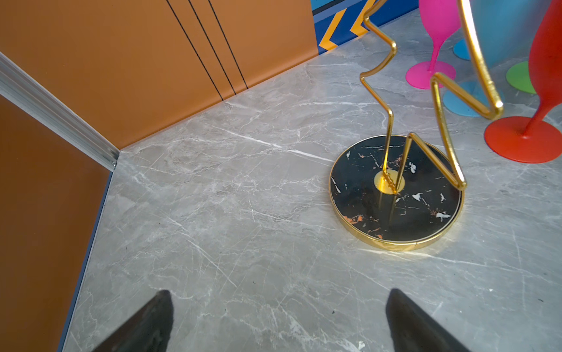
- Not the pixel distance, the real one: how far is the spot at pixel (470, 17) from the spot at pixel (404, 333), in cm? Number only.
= 14.4
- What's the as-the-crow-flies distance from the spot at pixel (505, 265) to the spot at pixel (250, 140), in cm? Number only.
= 39.2
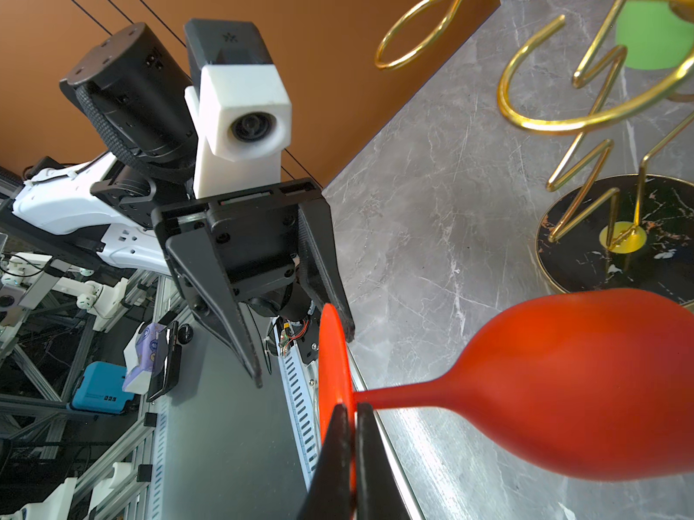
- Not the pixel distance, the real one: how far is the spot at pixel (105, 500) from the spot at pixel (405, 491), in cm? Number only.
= 69.0
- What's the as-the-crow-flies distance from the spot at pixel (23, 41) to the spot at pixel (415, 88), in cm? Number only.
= 72.5
